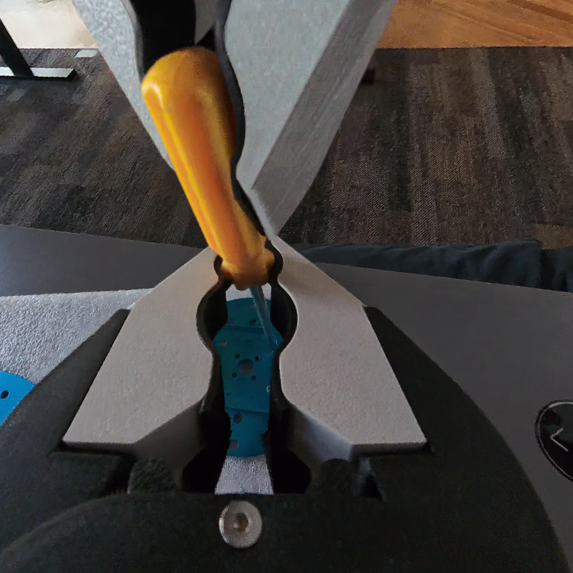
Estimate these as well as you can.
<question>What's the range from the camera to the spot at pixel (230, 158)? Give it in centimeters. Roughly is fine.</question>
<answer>~7 cm</answer>
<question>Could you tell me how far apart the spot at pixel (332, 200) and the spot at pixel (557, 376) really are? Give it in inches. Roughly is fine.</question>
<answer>~42 in</answer>
